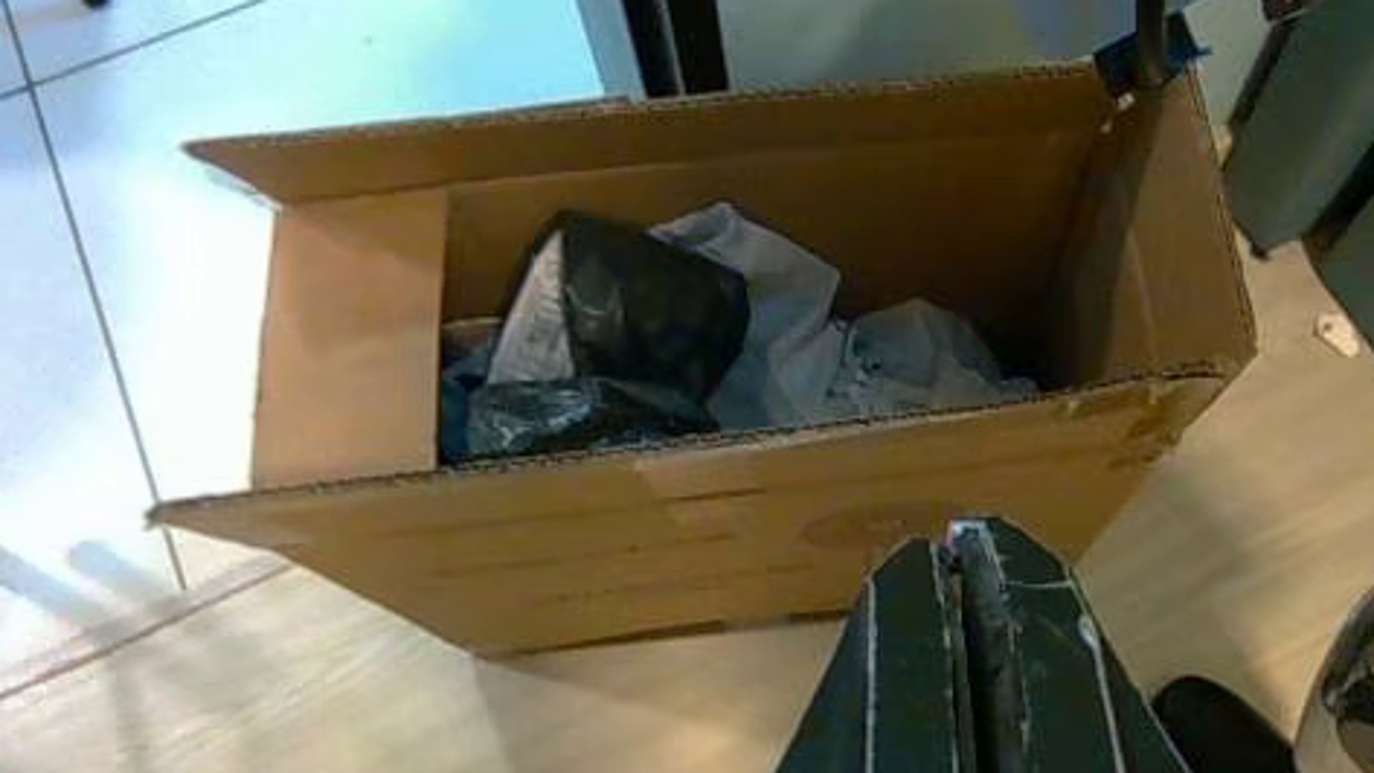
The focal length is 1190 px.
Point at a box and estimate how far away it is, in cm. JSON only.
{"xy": [1070, 297], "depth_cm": 66.4}
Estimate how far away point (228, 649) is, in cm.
78.1
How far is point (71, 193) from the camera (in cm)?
89.9
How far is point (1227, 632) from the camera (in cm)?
81.8
